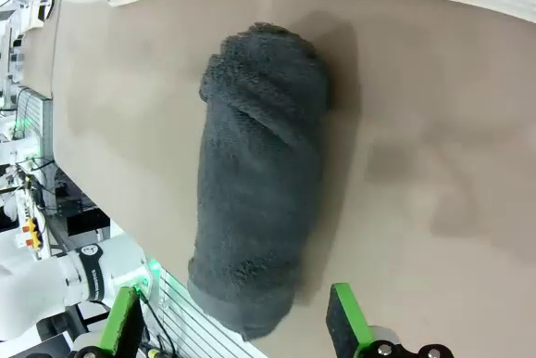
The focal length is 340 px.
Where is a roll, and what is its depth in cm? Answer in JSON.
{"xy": [258, 179], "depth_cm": 18.8}
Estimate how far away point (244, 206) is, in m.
0.195
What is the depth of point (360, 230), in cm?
21.7
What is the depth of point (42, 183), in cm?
152.4
